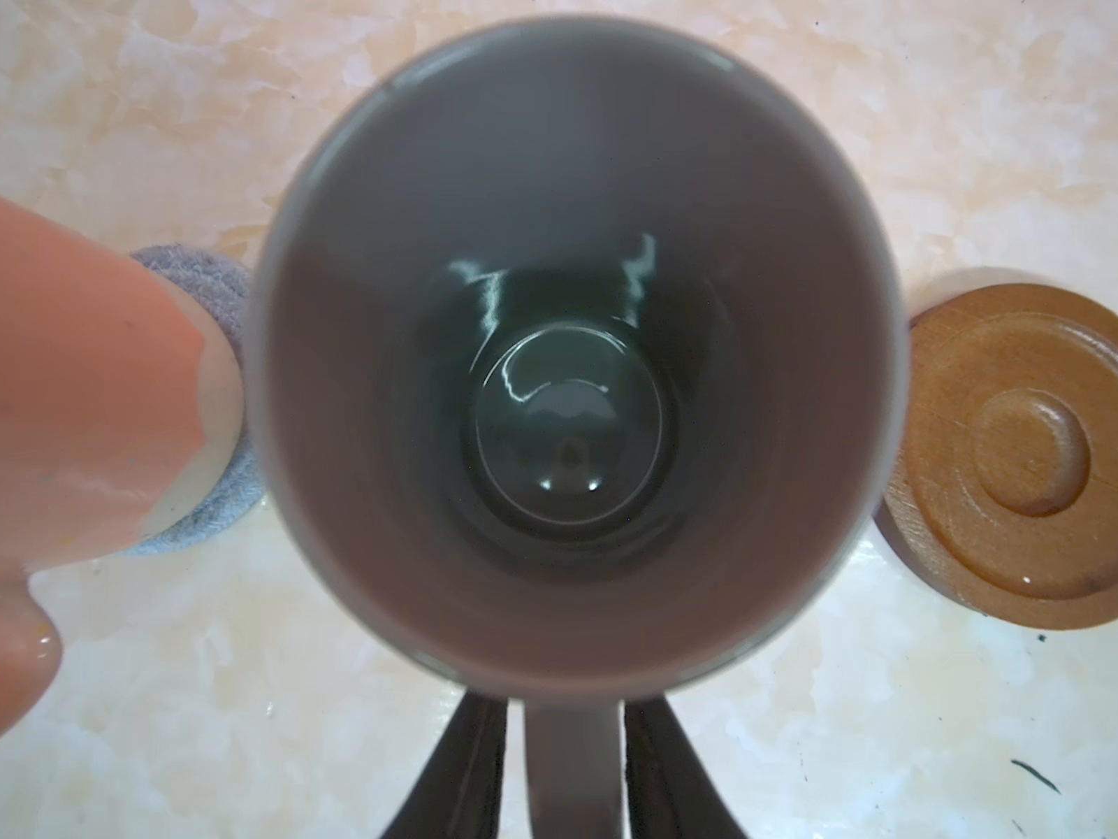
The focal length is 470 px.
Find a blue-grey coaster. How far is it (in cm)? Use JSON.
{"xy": [207, 275], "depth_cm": 17.4}
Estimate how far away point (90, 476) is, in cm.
10.8
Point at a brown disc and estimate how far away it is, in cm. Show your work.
Location: (1042, 511)
Edge pixels: (1020, 623), (1078, 295)
Size in pixels = √((1078 - 1020)² + (623 - 295)²) = 333 px
True size ≈ 10.8 cm
Distance = focal length × true size / size in pixels = 470 × 10.8 / 333 = 15.2 cm
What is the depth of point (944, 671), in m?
0.159
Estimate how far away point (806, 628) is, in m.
0.162
